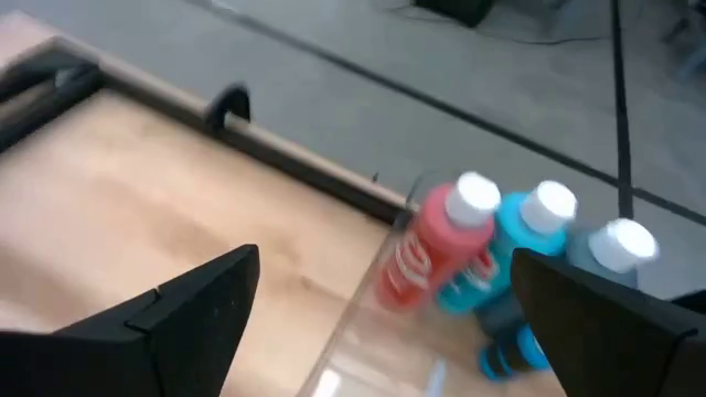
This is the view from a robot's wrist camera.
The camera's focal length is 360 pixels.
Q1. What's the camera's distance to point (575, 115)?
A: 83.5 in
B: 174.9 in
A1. A: 83.5 in

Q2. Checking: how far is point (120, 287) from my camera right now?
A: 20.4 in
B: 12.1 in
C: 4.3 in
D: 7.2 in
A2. B: 12.1 in

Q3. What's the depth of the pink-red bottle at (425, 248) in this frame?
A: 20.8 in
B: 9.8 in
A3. B: 9.8 in

